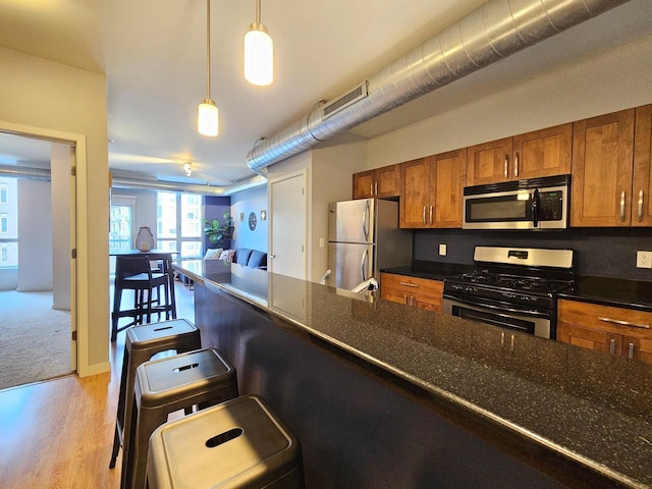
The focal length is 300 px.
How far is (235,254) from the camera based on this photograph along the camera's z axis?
736cm

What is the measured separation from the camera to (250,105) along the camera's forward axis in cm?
306

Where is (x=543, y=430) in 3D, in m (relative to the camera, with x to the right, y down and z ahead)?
(0.28, 0.24, 0.40)

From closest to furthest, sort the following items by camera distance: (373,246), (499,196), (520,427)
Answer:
(520,427) < (499,196) < (373,246)

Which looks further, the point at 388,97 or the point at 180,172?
the point at 180,172

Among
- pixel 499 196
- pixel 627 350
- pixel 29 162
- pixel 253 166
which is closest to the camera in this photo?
pixel 627 350

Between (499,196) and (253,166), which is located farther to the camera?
(253,166)

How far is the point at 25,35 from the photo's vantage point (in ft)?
6.66

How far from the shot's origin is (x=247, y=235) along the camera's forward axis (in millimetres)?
7660

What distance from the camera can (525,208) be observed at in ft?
7.86

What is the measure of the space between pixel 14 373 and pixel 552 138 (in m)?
4.77

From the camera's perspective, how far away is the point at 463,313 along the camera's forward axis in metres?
2.43

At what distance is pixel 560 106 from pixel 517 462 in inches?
110

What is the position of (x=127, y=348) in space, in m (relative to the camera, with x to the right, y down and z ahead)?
(-1.00, 0.53, 1.54)

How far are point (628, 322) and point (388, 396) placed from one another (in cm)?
180

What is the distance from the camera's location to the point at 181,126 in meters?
3.73

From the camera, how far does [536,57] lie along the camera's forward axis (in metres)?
2.15

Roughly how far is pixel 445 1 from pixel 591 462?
6.99 feet

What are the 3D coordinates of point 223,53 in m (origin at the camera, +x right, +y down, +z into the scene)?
(-0.74, -1.37, 2.18)

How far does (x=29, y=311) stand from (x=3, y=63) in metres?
3.92

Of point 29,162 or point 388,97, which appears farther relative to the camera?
point 29,162

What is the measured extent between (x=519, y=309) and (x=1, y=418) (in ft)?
11.6

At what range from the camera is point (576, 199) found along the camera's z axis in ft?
7.10
